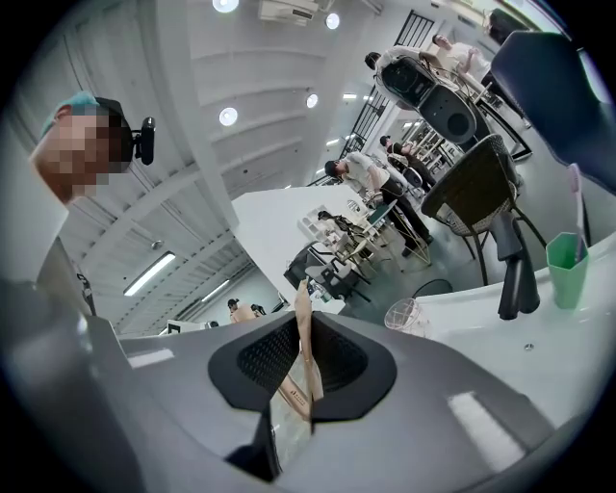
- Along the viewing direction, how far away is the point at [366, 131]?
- 456.3 cm
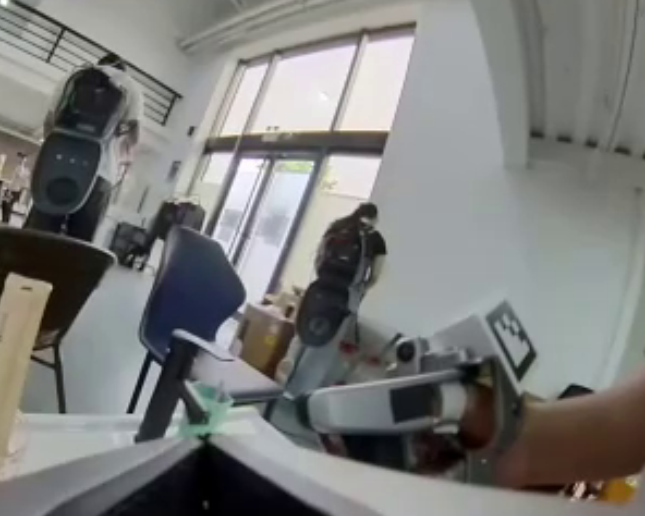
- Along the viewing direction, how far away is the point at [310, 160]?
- 420.9 cm
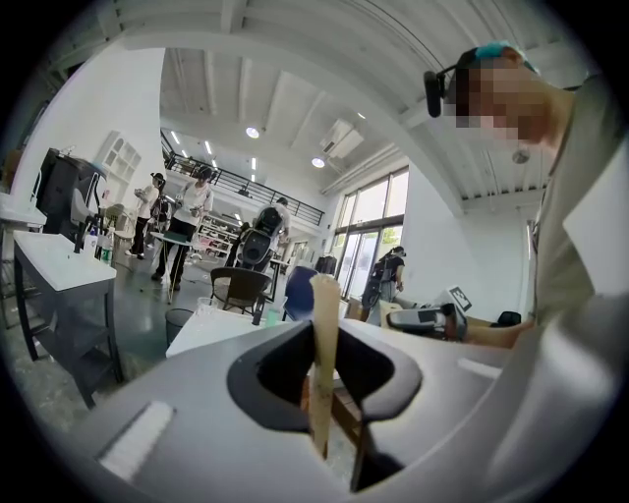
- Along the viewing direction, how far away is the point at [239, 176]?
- 525.1 cm
